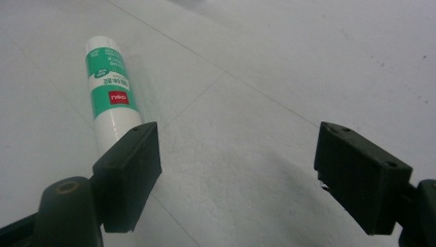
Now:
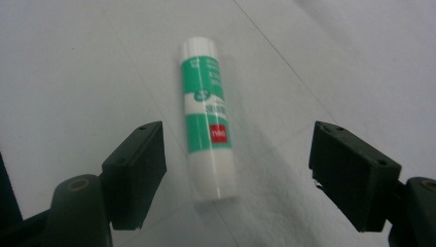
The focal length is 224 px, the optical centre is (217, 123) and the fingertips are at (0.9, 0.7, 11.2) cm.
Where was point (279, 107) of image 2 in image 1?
[183, 78]
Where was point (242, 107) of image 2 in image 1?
[150, 87]
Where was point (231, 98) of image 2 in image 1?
[141, 82]
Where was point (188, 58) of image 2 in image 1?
[89, 52]
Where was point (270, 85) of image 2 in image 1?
[174, 65]
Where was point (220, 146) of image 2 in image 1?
[120, 106]
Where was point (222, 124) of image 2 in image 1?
[122, 91]
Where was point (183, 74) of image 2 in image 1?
[87, 65]
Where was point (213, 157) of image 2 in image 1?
[112, 114]
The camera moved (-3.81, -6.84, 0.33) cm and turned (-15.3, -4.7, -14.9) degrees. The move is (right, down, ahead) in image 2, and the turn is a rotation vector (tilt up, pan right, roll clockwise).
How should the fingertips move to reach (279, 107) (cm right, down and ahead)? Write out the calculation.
Same point in image 1: (183, 78)
Lens distortion: small
Without the rotation = (183, 78) rotated by (15.3, 4.7, 14.9) degrees = (221, 6)
Shift in y = 6 − 107 = -101 px
Pixels from centre = 6 − 123 = -117 px
Depth = (focal length × move down − pixels from centre × move ahead) / shift = (224 × (-6.84) − (-117) × 0.33) / (-101) = (-1532.16 − (-38.61)) / (-101) = -1493.55 / (-101) = 14.8 cm
Right of the camera = (x − centre x) × depth / focal length = (279 − 217) × 14.8 / 224 = 4.1 cm
Down from the camera = (y − centre y) × depth / focal length = (107 − 123) × 14.8 / 224 = -1.1 cm
Offset = (right, down, depth) − fingertips = (4.1, -1.1, 14.8) − (0.9, 0.7, 11.2) = (3.2, -1.8, 3.6) cm
Between the fingers? no
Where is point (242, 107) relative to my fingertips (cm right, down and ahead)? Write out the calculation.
Same point in image 1: (150, 87)
Lens distortion: small
Without the rotation = (150, 87) rotated by (15.3, 4.7, 14.9) degrees = (185, 8)
Shift in y = 8 − 107 = -99 px
Pixels from centre = 8 − 123 = -115 px
Depth = (focal length × move down − pixels from centre × move ahead) / shift = (224 × (-6.84) − (-115) × 0.33) / (-99) = (-1532.16 − (-37.95)) / (-99) = -1494.21 / (-99) = 15.1 cm
Right of the camera = (x − centre x) × depth / focal length = (242 − 217) × 15.1 / 224 = 1.7 cm
Down from the camera = (y − centre y) × depth / focal length = (107 − 123) × 15.1 / 224 = -1.1 cm
Offset = (right, down, depth) − fingertips = (1.7, -1.1, 15.1) − (0.9, 0.7, 11.2) = (0.8, -1.8, 3.9) cm
Between the fingers? no
